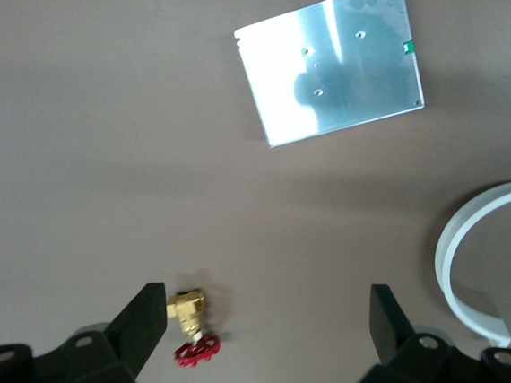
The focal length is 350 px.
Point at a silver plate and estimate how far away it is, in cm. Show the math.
Location: (332, 64)
Endpoints: (252, 90), (412, 42)
Apparent size = √((412 - 252)² + (90 - 42)²) = 167 px
Actual size ≈ 12.9 cm
Distance from the camera = focal length × actual size / apparent size = 350 × 12.9 / 167 = 27.0 cm
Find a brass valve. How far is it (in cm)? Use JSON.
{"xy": [186, 307], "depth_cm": 37.9}
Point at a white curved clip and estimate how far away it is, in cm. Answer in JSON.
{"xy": [490, 326], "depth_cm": 34.5}
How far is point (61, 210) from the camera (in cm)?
38.2
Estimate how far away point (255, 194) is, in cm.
35.3
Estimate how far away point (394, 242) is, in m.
0.352
